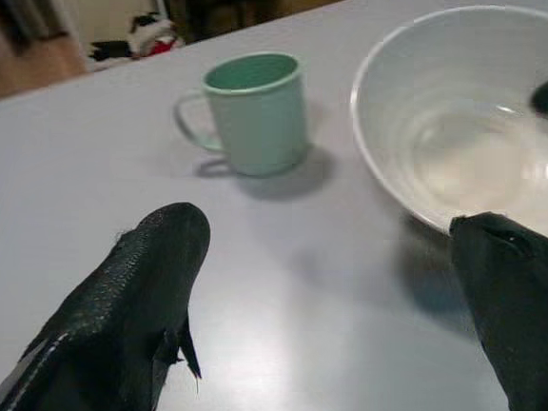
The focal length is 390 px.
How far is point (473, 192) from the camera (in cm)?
23.6
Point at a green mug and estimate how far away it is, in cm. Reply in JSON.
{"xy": [253, 109], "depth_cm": 27.8}
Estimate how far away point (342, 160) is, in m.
0.33
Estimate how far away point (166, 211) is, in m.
0.09
